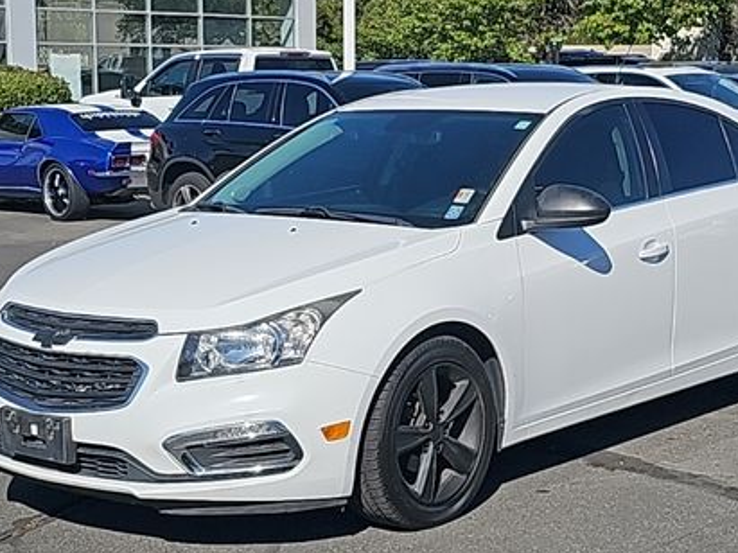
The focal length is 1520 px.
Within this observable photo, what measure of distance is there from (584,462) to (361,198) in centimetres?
158

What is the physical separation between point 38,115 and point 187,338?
1366 cm

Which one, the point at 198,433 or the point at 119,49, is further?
the point at 119,49

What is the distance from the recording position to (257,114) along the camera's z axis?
15.5 m

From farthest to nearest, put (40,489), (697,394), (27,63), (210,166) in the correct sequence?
1. (27,63)
2. (210,166)
3. (697,394)
4. (40,489)

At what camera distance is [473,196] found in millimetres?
6351

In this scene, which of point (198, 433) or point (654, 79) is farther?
point (654, 79)

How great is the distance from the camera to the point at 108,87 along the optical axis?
3231 centimetres

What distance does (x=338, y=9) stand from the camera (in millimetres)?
47077

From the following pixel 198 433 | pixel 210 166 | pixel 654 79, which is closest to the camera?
pixel 198 433

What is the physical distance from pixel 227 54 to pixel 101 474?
57.4 feet

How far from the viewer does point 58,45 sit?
3162cm

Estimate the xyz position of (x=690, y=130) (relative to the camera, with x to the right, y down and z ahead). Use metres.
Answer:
(1.59, -0.72, 7.46)

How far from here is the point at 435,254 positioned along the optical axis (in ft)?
19.4

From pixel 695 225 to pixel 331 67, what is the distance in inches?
640

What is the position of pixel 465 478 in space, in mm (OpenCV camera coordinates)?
(384, 801, 6013)

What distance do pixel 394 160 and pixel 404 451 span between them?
1.60 metres

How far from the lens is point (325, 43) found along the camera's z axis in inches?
1847

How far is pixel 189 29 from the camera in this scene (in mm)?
33721

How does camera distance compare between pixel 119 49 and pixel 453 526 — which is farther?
pixel 119 49

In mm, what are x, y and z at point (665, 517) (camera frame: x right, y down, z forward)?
(1185, 966, 6039)

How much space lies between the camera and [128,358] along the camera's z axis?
5.47 metres

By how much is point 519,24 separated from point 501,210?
3248cm
